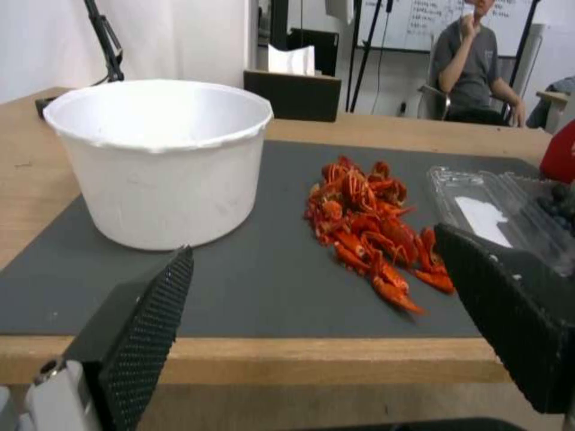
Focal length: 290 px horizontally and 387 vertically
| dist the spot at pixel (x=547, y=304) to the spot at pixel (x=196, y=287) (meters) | 0.236 |
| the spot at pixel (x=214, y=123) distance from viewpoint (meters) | 0.418 |
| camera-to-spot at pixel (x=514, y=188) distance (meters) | 0.453 |
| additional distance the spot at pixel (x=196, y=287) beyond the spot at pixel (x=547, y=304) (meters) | 0.186 |
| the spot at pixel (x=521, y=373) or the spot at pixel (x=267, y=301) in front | spot at pixel (x=521, y=373) |
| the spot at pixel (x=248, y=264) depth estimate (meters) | 0.284 |
